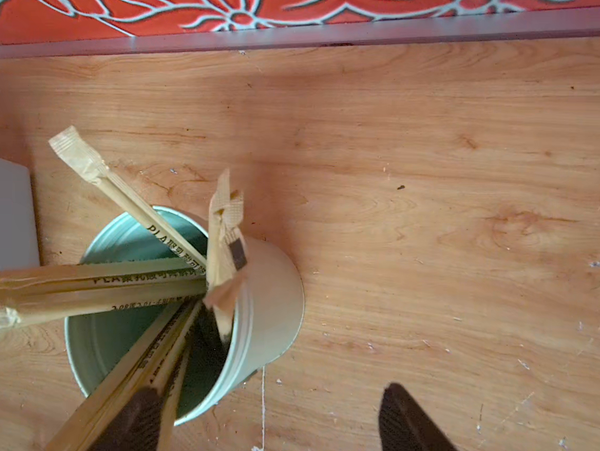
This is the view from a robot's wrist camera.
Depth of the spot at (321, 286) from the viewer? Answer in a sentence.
It's about 32.2 cm away.

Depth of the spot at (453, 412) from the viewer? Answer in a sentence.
It's about 28.8 cm away.

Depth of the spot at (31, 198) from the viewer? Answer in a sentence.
It's about 39.9 cm away.

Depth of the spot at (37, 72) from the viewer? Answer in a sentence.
It's about 44.0 cm away.

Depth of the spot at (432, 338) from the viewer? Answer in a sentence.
It's about 29.8 cm away.

